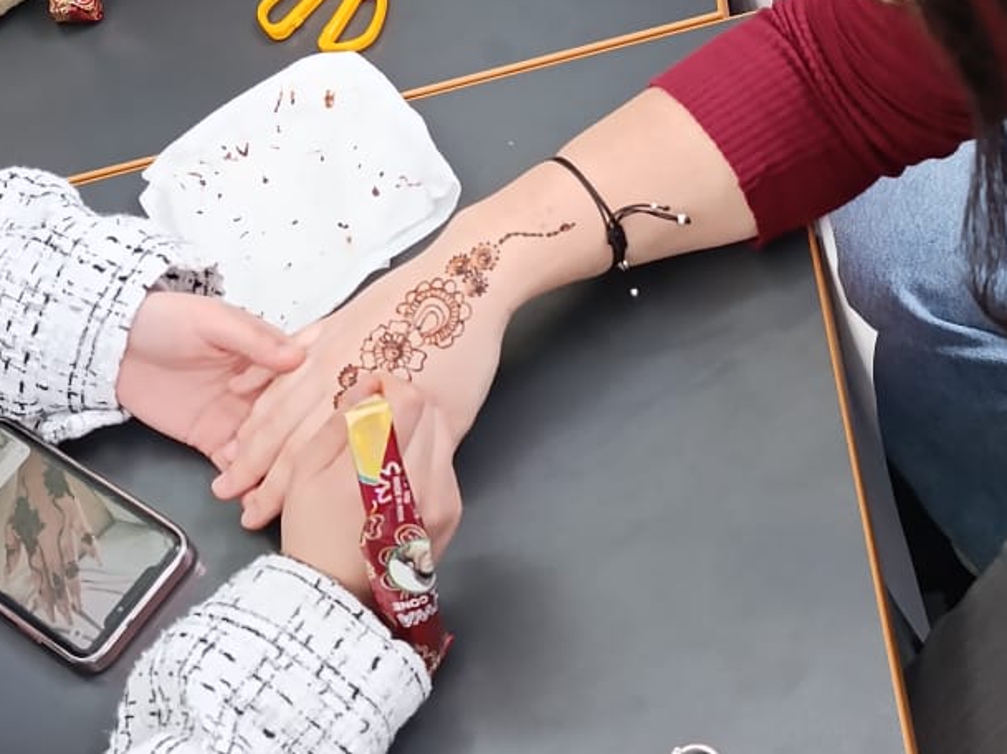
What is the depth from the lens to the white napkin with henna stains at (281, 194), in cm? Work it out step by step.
Edge pixels: (177, 265), (399, 92)
Physical span across the line of sight ≈ 18.2 cm
Apparent span = √((399 − 177)² + (265 − 92)²) = 281 px
Focal length ≈ 2190 px
Distance = focal length × physical span ÷ apparent span = 2190 × 18.2 ÷ 281 = 141.8 cm
